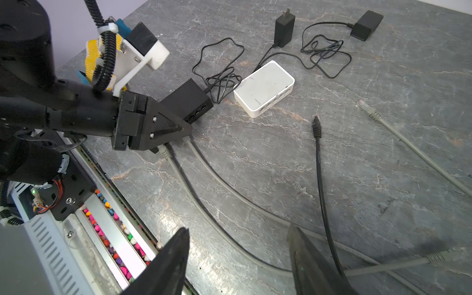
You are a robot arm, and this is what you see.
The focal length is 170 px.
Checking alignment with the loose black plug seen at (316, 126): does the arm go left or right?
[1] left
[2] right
[2]
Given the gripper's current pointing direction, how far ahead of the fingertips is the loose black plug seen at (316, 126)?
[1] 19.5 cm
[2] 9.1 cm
[1]
